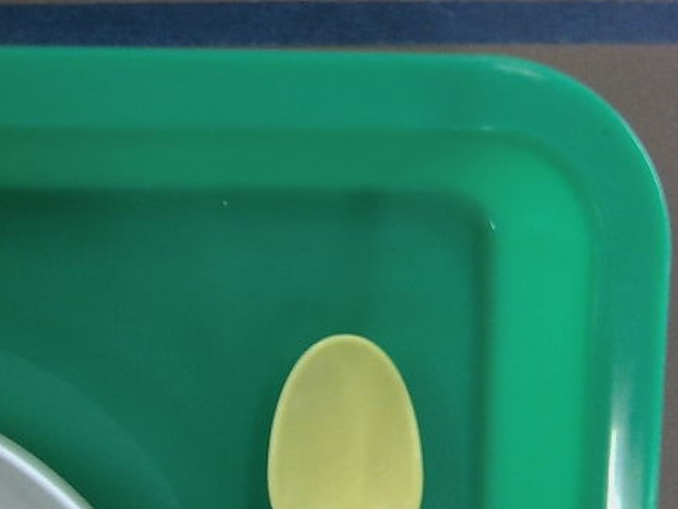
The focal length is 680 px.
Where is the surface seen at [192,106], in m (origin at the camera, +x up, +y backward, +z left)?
(0.026, -0.121, 0.026)

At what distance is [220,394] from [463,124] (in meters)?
0.08

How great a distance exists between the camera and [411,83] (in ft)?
0.41

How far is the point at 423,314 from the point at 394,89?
5.6 centimetres

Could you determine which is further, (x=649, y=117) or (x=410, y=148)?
(x=649, y=117)

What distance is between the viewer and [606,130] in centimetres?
13.0

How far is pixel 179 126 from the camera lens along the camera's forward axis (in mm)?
122

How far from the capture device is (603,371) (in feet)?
0.45

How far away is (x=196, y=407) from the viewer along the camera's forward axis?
15.5 centimetres

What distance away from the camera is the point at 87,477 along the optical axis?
154 millimetres

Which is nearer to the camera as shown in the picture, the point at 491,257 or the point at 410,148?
the point at 410,148

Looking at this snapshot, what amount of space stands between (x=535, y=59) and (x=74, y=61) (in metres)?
0.10

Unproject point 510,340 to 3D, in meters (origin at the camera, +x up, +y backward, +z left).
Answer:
(-0.019, -0.156, -0.038)

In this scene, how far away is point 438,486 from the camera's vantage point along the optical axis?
162 millimetres

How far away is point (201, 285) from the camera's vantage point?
154mm

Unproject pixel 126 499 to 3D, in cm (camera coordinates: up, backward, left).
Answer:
(-5.7, -15.5, 4.9)

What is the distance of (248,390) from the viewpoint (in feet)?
0.51

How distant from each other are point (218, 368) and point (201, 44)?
73 mm

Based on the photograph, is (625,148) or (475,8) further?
(475,8)

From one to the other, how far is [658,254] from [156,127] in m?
0.10

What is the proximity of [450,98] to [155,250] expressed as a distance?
0.237 feet
